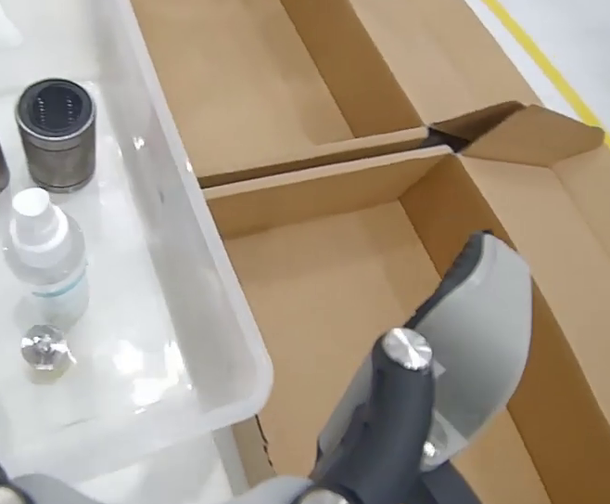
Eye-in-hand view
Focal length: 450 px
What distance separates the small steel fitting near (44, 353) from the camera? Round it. 0.22 metres
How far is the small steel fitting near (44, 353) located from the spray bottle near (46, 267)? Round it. 0.06 metres
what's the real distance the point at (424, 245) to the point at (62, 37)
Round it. 0.34 metres
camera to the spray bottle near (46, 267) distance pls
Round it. 0.19 metres
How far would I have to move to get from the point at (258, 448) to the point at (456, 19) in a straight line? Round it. 0.55 metres
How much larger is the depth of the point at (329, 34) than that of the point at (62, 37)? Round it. 0.13 metres
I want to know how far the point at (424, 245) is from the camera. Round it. 0.41 metres
